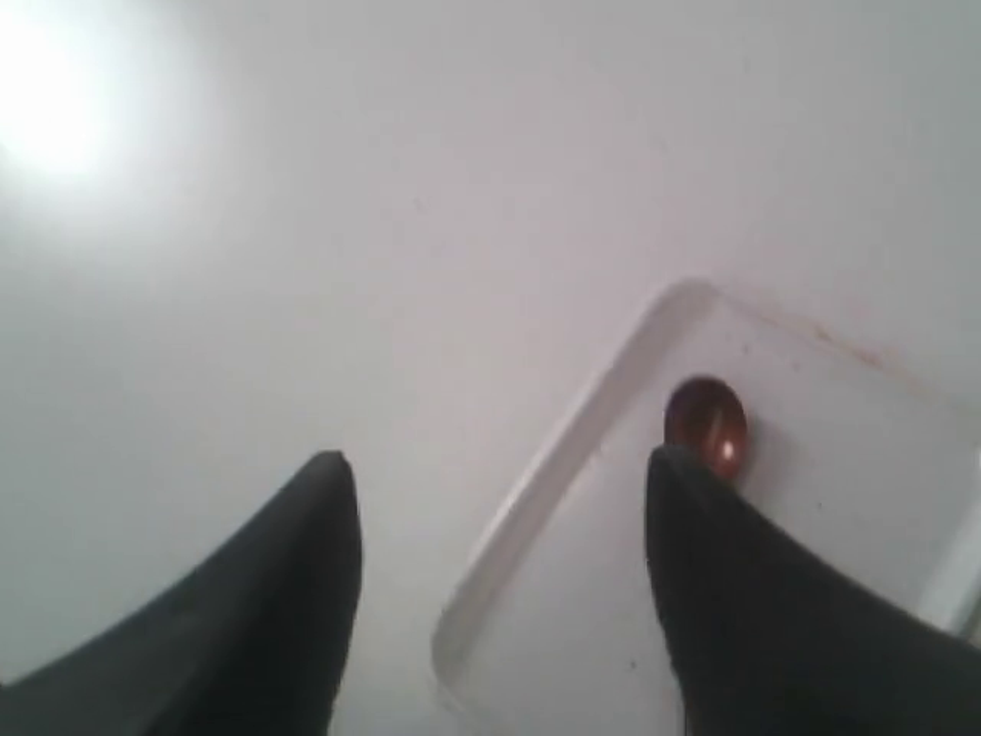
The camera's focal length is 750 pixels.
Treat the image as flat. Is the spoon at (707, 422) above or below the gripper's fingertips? Above
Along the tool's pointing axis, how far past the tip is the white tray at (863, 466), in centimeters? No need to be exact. 23 cm
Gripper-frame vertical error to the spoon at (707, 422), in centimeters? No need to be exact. 10 cm down
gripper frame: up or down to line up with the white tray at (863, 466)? Down
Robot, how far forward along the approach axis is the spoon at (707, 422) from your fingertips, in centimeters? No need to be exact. 24 cm
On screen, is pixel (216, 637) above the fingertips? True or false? False
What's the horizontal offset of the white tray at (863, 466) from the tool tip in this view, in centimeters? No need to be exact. 19 cm to the right
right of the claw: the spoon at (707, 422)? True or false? True
